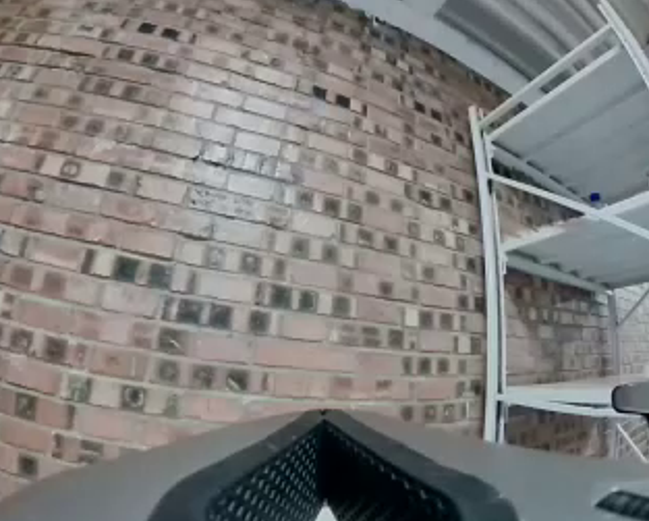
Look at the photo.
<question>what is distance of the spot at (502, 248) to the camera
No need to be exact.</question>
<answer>I'd estimate 90 cm.</answer>
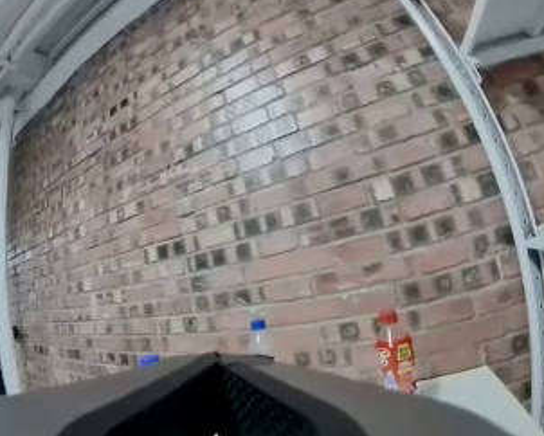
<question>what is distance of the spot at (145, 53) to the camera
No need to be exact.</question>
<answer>I'd estimate 99 cm.</answer>
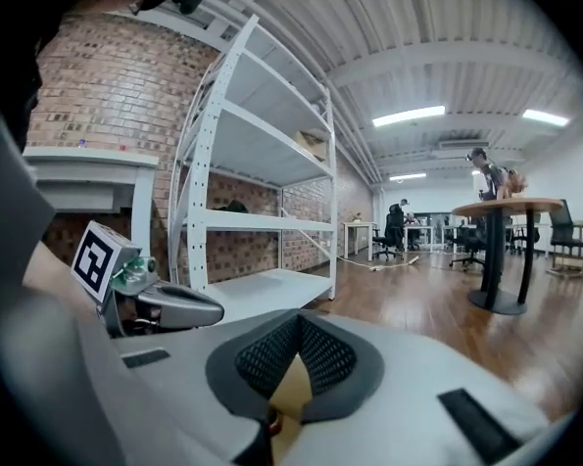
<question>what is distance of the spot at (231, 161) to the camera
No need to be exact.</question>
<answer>I'd estimate 88 cm.</answer>
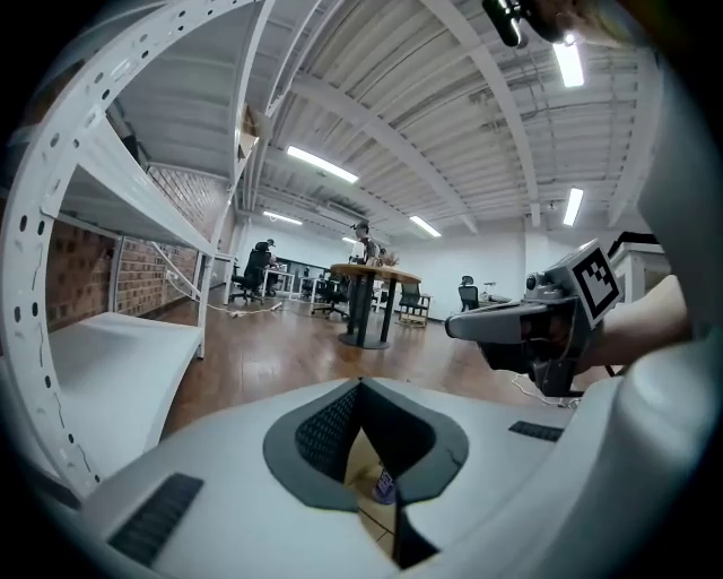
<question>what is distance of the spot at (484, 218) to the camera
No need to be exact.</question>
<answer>I'd estimate 382 cm.</answer>
